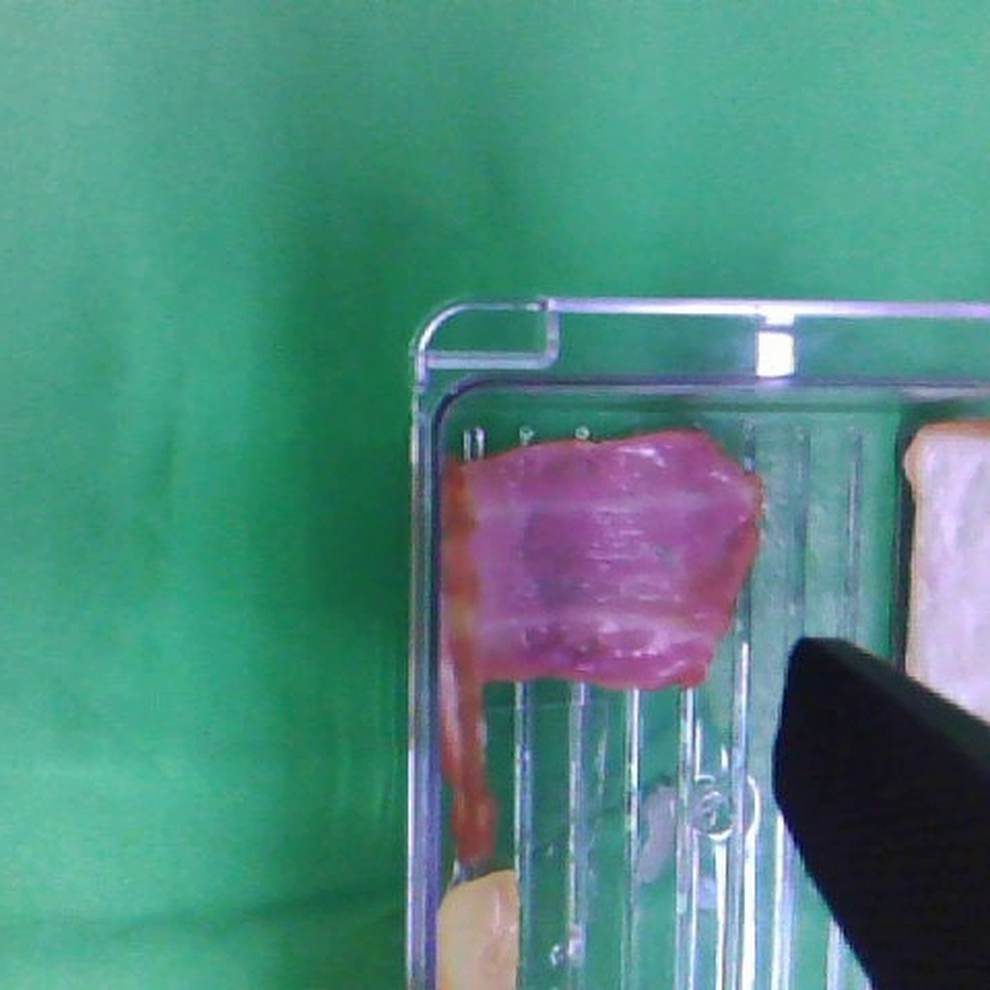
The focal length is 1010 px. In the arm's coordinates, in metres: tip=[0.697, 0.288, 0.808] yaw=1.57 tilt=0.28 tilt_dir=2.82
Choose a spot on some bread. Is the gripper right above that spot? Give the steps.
Bread: at (968, 469)
Going straight down, the gripper lands at: (327, 570)
Offset right in the picture ≈ 0.115 m
Offset up in the picture ≈ 0.024 m
Picture right, in the arm's axes = (cos(yaw), sin(yaw)) = (cos(1.57), sin(1.57)) = (0.001, 1.000)
Picture up, in the arm's axes = (-sin(yaw), cos(yaw)) = (-1.000, 0.001)
Move = offset right × picture right + offset up × picture up = 0.115 × (0.001, 1.000) + 0.024 × (-1.000, 0.001) = (-0.024, 0.115) m
New position = tip + move = (0.697, 0.288) + (-0.024, 0.115) = (0.673, 0.403) m
Distance to move = √((-0.024)² + 0.115²) = 0.117 m
Lined up (within 0.02 m)? 0.117 ≥ 0.02, so no
